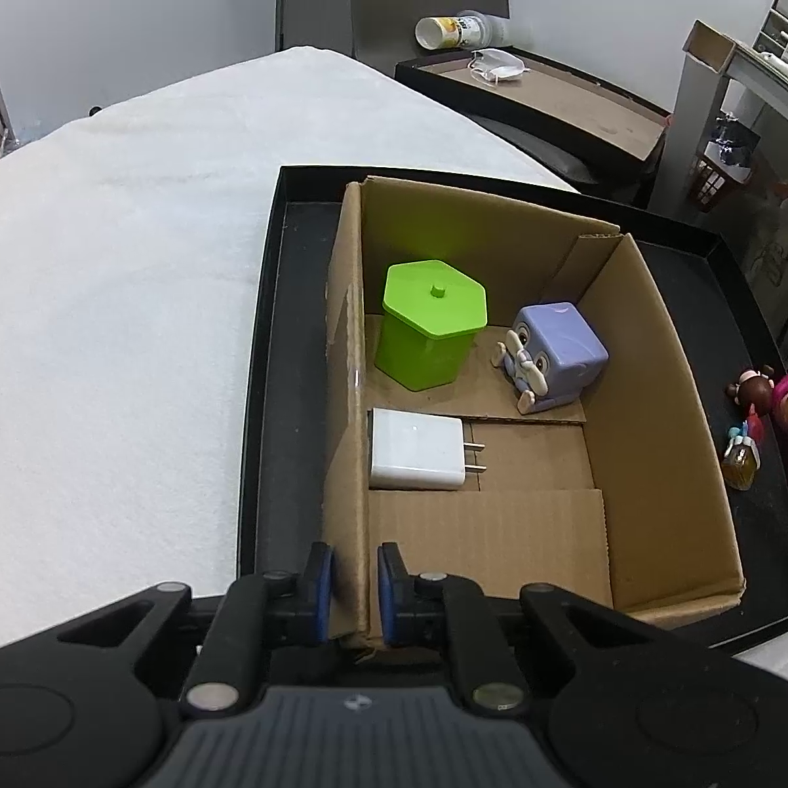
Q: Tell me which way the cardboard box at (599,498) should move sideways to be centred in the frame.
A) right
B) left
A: B) left
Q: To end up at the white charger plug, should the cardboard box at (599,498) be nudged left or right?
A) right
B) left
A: B) left
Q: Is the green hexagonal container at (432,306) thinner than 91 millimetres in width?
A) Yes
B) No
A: A) Yes
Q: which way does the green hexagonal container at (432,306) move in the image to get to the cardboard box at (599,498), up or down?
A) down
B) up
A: A) down
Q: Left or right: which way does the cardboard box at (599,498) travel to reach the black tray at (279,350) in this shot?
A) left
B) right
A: A) left
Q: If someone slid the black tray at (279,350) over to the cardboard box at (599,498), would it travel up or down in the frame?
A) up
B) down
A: B) down
